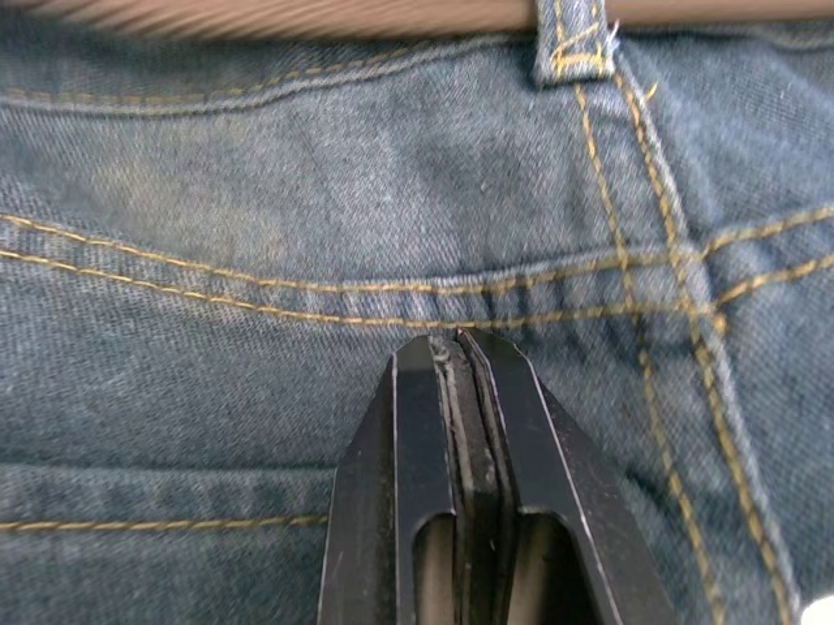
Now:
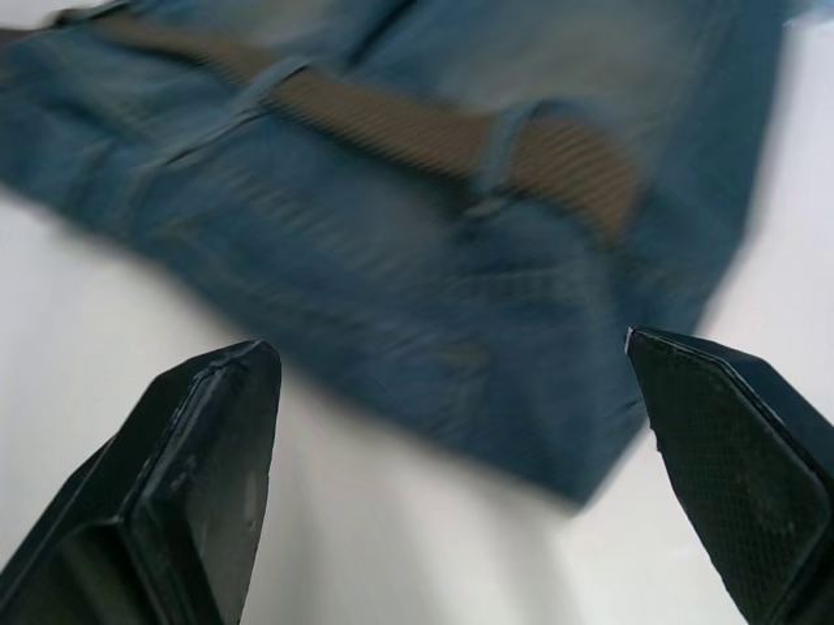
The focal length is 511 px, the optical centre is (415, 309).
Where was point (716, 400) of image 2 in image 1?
on the gripper
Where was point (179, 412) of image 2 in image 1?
on the gripper
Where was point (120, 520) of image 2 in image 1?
on the gripper
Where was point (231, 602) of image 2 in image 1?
on the gripper
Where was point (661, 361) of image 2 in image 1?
on the gripper
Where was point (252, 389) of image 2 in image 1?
on the gripper
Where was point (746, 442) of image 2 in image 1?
on the gripper
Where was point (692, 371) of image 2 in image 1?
on the gripper
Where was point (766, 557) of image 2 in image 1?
on the gripper
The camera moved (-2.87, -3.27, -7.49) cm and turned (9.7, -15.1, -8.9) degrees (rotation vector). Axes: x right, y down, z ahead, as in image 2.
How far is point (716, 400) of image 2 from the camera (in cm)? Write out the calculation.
Match in image 1: it moves with the camera, so can't triangulate
Depth ≈ 7.4 cm
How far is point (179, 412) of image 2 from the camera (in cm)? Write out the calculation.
Match in image 1: it moves with the camera, so can't triangulate
Depth ≈ 6.5 cm
